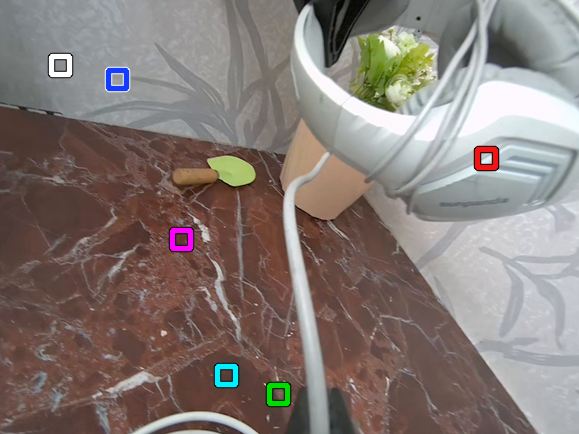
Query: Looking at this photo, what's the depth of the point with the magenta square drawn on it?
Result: 43.9 cm
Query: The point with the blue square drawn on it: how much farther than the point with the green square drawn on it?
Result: 21.2 cm
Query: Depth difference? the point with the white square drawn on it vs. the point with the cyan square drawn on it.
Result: 17.8 cm
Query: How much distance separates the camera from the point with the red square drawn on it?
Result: 15.3 cm
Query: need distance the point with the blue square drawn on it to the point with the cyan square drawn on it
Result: 49.9 cm
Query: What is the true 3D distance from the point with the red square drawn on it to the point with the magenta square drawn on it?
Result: 38.5 cm
